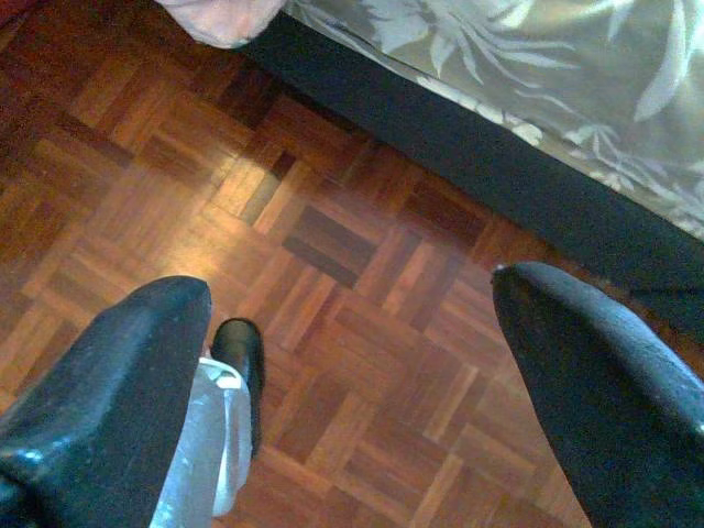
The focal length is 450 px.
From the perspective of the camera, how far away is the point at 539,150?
458mm

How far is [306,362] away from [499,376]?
29.1 centimetres

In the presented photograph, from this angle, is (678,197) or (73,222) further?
(73,222)

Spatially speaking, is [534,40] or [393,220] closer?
[534,40]

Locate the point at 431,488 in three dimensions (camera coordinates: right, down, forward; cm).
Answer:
(13.1, 33.1, 65.1)

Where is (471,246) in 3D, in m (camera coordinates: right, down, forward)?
(0.194, -0.025, 0.668)

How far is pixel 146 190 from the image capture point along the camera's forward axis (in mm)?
643

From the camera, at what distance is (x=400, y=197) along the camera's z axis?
0.666 m

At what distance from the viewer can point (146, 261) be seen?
63.8 centimetres

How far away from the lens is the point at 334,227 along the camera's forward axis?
2.163 ft

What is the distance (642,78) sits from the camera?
318 mm

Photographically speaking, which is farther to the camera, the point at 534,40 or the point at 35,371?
the point at 35,371

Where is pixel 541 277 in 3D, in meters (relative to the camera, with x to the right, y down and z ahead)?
(0.039, 0.003, 0.086)

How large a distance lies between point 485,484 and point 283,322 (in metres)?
0.385

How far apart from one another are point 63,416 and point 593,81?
0.405m

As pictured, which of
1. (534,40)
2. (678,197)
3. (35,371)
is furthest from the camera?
(35,371)

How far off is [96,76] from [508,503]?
876 millimetres

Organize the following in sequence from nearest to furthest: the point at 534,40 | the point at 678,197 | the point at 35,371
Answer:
the point at 534,40 → the point at 678,197 → the point at 35,371

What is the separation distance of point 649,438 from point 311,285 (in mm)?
600

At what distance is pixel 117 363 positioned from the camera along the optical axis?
64 mm

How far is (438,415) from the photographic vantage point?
25.79 inches

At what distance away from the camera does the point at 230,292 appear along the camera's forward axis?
64.7 cm

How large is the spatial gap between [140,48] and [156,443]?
724 mm
